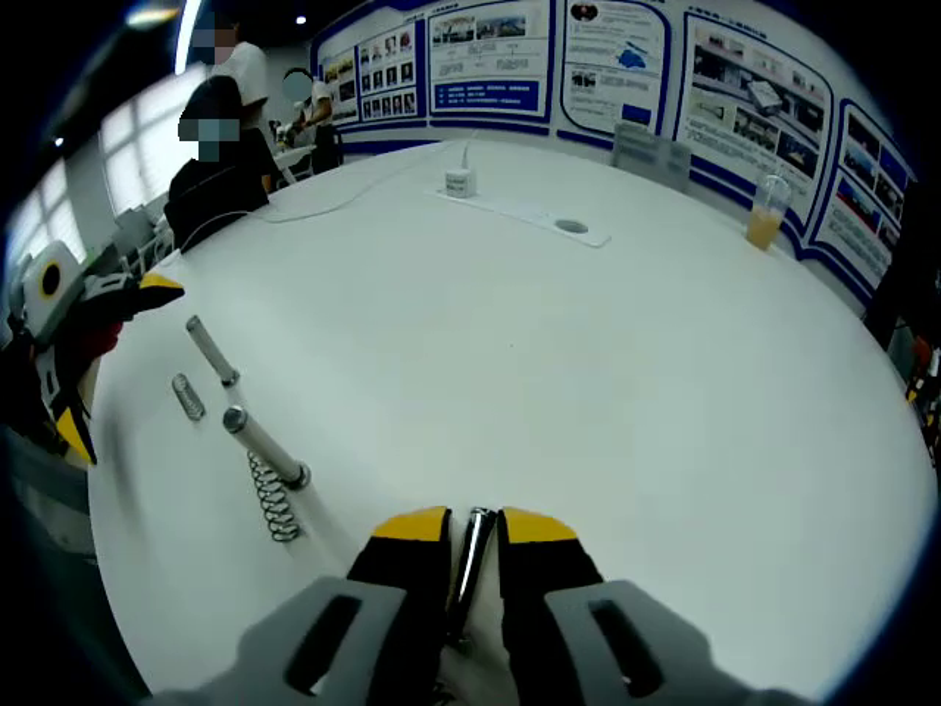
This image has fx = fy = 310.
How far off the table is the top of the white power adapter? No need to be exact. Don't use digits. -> four centimetres
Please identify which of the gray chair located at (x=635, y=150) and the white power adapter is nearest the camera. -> the white power adapter
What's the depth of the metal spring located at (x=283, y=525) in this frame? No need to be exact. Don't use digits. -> eleven centimetres
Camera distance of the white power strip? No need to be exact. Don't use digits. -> thirty-three centimetres
